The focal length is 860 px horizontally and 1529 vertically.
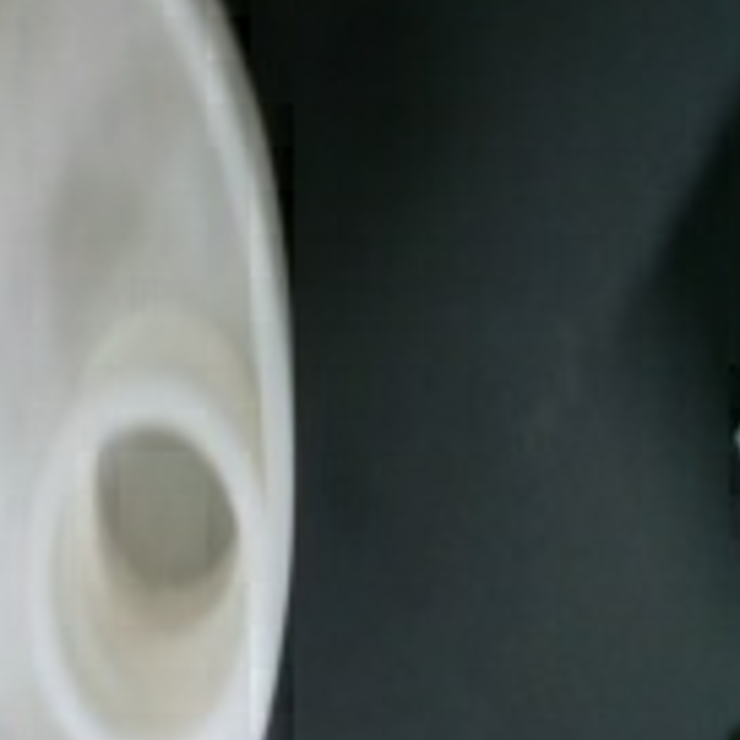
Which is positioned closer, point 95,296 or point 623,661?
point 95,296

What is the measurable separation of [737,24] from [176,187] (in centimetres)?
8.9

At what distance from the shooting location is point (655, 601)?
0.504 feet

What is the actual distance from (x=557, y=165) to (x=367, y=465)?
0.135 feet

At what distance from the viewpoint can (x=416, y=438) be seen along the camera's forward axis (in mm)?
145

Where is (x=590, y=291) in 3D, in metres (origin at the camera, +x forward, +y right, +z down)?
(0.144, 0.036, -0.007)

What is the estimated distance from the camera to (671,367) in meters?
0.147

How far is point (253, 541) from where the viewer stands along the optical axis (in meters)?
0.110

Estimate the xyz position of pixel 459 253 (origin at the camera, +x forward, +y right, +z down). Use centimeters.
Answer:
(14.1, 1.4, -1.1)

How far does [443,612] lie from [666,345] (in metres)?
0.045

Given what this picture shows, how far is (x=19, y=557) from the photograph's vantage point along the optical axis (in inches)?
5.19

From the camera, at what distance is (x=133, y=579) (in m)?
0.136

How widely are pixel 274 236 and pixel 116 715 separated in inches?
1.89

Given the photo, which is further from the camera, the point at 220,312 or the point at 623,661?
the point at 623,661

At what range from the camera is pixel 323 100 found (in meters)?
0.134

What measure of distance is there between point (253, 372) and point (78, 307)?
1.09 inches

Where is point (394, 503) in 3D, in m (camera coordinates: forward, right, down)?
(0.146, 0.004, 0.013)

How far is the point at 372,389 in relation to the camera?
0.143 metres

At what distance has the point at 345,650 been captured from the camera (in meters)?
0.149
